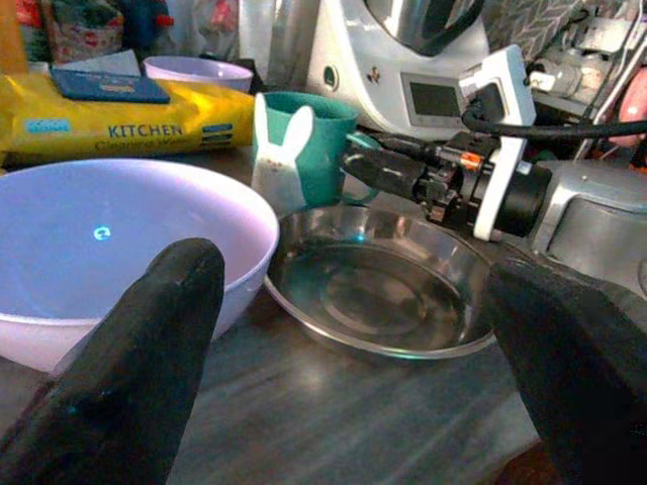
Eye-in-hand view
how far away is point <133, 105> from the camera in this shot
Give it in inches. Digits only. 14.2
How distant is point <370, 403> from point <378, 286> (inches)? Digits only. 3.6
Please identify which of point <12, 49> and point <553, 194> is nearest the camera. point <553, 194>
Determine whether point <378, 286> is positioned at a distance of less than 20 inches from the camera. yes
